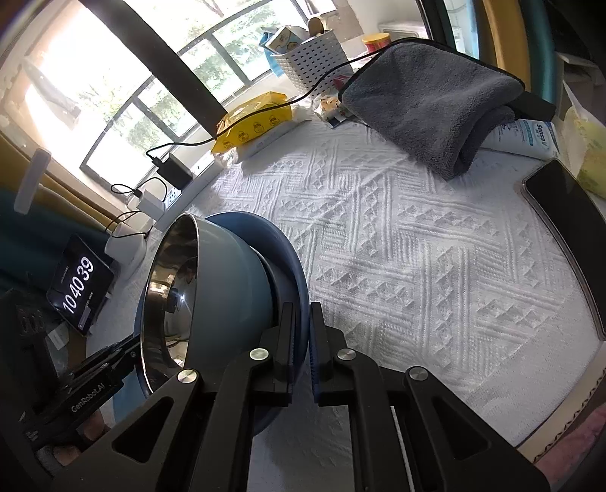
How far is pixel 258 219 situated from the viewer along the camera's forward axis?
0.505 ft

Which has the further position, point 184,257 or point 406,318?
point 184,257

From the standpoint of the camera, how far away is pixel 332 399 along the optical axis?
6.5 centimetres

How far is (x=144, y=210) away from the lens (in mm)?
376

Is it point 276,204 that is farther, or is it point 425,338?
point 276,204

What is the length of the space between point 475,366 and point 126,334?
507mm

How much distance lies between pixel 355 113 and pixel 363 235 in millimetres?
175

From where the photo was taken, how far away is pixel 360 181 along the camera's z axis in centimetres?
23.1

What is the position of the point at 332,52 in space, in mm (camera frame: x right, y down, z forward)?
(54, -318, 278)

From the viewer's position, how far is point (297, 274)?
0.12 m

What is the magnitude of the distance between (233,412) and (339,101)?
0.34 m

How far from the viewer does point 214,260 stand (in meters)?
0.10

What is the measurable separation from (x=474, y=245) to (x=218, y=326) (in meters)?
0.18

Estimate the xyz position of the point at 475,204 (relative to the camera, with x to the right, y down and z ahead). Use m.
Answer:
(0.150, -0.036, 0.156)

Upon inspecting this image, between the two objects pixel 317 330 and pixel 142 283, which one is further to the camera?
pixel 142 283

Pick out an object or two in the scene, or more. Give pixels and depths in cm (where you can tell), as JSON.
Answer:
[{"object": "grey towel", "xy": [428, 102], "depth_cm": 19.2}, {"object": "bowl", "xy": [212, 288], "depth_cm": 9.5}, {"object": "dark phone", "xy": [568, 216]}]

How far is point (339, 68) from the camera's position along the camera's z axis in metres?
0.30

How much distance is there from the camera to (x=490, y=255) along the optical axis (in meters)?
0.14
